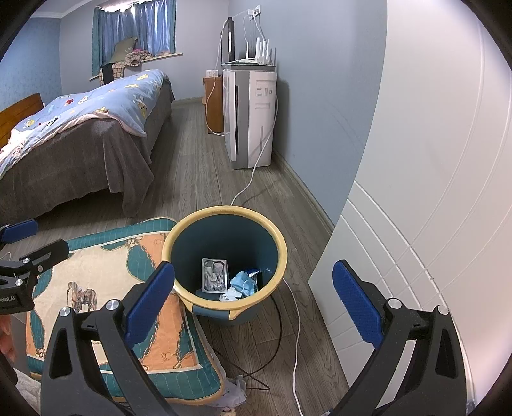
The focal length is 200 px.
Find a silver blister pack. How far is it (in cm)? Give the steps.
Position in the image: (214, 275)
Opposite edges: (201, 275), (228, 276)
Apparent size = √((228 − 201)² + (276 − 275)²) = 27 px
Physical size ≈ 7.2 cm
Depth = focal length × physical size ÷ apparent size = 200 × 7.2 ÷ 27 = 53.3 cm
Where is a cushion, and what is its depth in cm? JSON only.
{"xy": [96, 282], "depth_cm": 33.5}
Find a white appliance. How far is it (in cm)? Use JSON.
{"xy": [253, 118], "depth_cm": 95.8}
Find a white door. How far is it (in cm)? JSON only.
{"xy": [416, 224], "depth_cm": 20.9}
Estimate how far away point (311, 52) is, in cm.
58.1
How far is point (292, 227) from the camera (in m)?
0.816
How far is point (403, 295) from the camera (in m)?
0.226
